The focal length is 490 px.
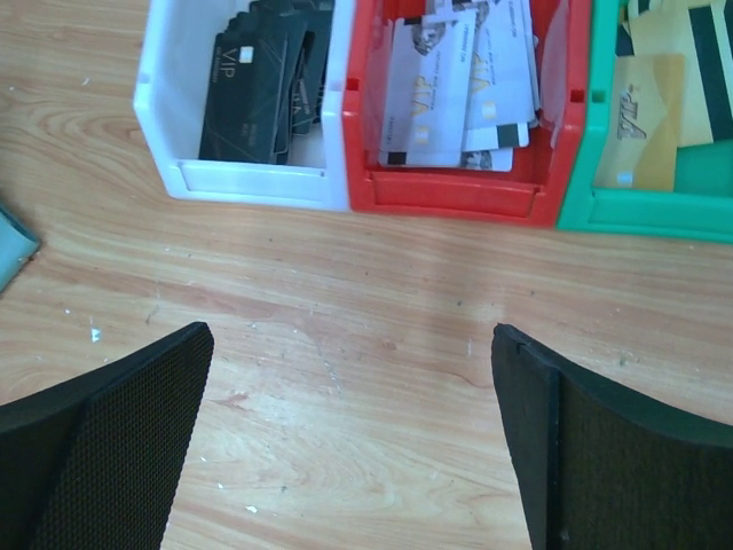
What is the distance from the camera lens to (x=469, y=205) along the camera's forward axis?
284mm

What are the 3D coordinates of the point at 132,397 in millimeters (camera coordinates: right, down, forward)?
(-48, 25, 101)

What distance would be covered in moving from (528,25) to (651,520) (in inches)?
12.55

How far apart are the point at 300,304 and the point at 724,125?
0.924ft

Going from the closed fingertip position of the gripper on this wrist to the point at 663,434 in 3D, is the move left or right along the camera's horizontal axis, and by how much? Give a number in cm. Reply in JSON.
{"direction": "right", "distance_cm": 4.5}

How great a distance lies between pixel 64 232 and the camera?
14.29 inches

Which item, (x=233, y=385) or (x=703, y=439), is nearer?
(x=703, y=439)

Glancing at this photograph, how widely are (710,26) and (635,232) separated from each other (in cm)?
14.0

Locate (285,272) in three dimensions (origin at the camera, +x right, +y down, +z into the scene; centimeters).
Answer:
(-5.4, -0.2, 33.4)

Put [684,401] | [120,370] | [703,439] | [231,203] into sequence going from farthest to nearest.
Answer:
1. [231,203]
2. [684,401]
3. [120,370]
4. [703,439]

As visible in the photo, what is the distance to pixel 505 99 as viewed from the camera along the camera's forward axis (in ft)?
1.004

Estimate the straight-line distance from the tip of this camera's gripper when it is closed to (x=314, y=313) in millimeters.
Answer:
182

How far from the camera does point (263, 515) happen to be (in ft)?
1.054

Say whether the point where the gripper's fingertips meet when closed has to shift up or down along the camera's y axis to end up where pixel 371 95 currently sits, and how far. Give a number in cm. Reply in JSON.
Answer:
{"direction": "up", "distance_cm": 11.8}

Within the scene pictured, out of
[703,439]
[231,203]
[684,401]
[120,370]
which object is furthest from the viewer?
[231,203]

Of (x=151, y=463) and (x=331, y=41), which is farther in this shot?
(x=331, y=41)

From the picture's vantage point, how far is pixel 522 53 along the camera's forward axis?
0.309 m

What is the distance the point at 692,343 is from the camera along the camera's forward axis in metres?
0.291

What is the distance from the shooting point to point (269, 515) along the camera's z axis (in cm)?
32.1

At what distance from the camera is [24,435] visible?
0.070m

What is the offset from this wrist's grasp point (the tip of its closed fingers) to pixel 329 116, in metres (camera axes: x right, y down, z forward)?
(-0.015, -0.102, 0.108)

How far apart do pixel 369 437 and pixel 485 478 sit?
0.248 feet

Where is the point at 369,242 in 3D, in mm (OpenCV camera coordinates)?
(2, -22, 327)

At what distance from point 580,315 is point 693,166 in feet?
0.372

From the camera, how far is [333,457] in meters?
0.318

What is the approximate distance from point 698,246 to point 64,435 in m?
0.334

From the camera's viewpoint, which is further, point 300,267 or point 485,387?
point 300,267
